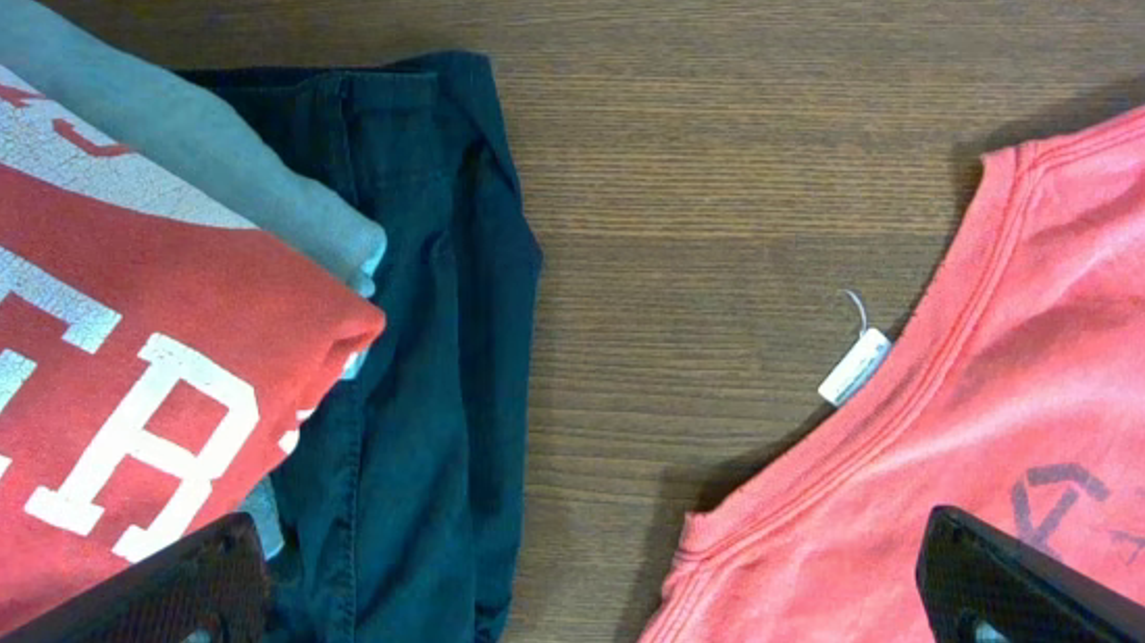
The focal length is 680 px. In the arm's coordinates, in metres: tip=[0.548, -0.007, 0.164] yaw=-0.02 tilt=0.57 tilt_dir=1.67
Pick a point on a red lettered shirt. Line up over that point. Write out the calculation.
Red lettered shirt: pixel (1050, 413)
Going straight down, the gripper lands at: (630, 445)
Gap right in the image ~ 0.153 m
Gap up in the image ~ 0.014 m
Image right, in the arm's axes = (cos(yaw), sin(yaw)) = (cos(-0.02), sin(-0.02)) = (1.000, -0.020)
Image up, in the arm's axes = (-sin(yaw), cos(yaw)) = (0.020, 1.000)
Move = gap right * image right + gap up * image up = 0.153 * (1.000, -0.020) + 0.014 * (0.020, 1.000) = (0.153, 0.011) m
Goal = tip + move = (0.548, -0.007) + (0.153, 0.011) = (0.701, 0.004) m
Distance to move = sqrt(0.153**2 + 0.011**2) = 0.153 m
Already lined up (within 0.02 m)? 0.153 >= 0.02, so no
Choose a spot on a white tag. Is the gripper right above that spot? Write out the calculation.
White tag: pixel (860, 361)
Going straight down, the gripper lands at: (630, 445)
Gap right in the image ~ 0.086 m
Gap up in the image ~ 0.033 m
Image right, in the arm's axes = (cos(yaw), sin(yaw)) = (cos(-0.02), sin(-0.02)) = (1.000, -0.020)
Image up, in the arm's axes = (-sin(yaw), cos(yaw)) = (0.020, 1.000)
Move = gap right * image right + gap up * image up = 0.086 * (1.000, -0.020) + 0.033 * (0.020, 1.000) = (0.087, 0.031) m
Goal = tip + move = (0.548, -0.007) + (0.087, 0.031) = (0.635, 0.024) m
Distance to move = sqrt(0.087**2 + 0.031**2) = 0.092 m
Lined up (within 0.02 m)? 0.092 >= 0.02, so no
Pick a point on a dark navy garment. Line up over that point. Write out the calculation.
Dark navy garment: pixel (398, 479)
Going straight down, the gripper lands at: (630, 445)
Gap right in the image ~ -0.076 m
Gap up in the image ~ -0.010 m
Image right, in the arm's axes = (cos(yaw), sin(yaw)) = (cos(-0.02), sin(-0.02)) = (1.000, -0.020)
Image up, in the arm's axes = (-sin(yaw), cos(yaw)) = (0.020, 1.000)
Move = gap right * image right + gap up * image up = -0.076 * (1.000, -0.020) + (-0.010) * (0.020, 1.000) = (-0.076, -0.008) m
Goal = tip + move = (0.548, -0.007) + (-0.076, -0.008) = (0.472, -0.015) m
Distance to move = sqrt((-0.076)**2 + (-0.008)**2) = 0.076 m
Already lined up (within 0.02 m)? 0.076 >= 0.02, so no
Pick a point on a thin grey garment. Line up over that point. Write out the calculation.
Thin grey garment: pixel (140, 105)
Going straight down, the gripper lands at: (630, 445)
Gap right in the image ~ -0.145 m
Gap up in the image ~ 0.104 m
Image right, in the arm's axes = (cos(yaw), sin(yaw)) = (cos(-0.02), sin(-0.02)) = (1.000, -0.020)
Image up, in the arm's axes = (-sin(yaw), cos(yaw)) = (0.020, 1.000)
Move = gap right * image right + gap up * image up = -0.145 * (1.000, -0.020) + 0.104 * (0.020, 1.000) = (-0.143, 0.107) m
Goal = tip + move = (0.548, -0.007) + (-0.143, 0.107) = (0.405, 0.100) m
Distance to move = sqrt((-0.143)**2 + 0.107**2) = 0.179 m
Already lined up (within 0.02 m)? 0.179 >= 0.02, so no
